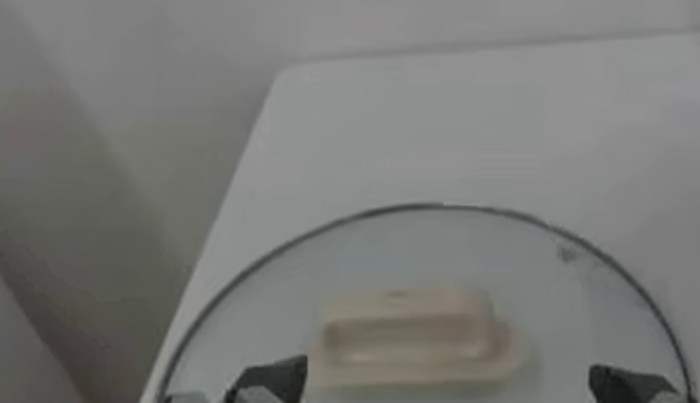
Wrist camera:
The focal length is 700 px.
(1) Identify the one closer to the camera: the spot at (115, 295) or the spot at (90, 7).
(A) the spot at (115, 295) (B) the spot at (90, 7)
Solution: B
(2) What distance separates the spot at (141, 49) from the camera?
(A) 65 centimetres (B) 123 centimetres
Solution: A
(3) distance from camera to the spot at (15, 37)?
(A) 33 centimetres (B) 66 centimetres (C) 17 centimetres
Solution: B
